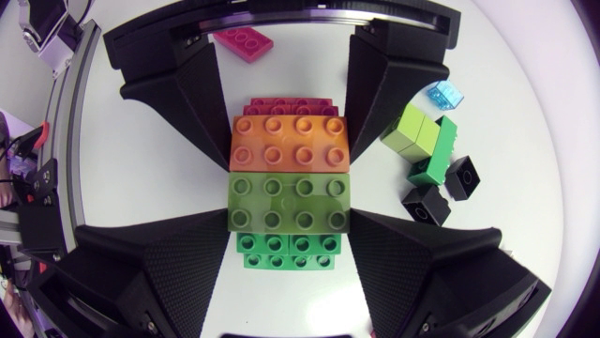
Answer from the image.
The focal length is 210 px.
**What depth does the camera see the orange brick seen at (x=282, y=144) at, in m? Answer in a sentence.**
The range from the camera to the orange brick seen at (x=282, y=144) is 0.123 m.

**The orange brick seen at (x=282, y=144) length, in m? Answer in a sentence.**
Taking its longest dimension, the orange brick seen at (x=282, y=144) measures about 0.068 m.

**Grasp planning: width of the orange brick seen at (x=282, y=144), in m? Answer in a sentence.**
The physical width of the orange brick seen at (x=282, y=144) comes out to 0.034 m.

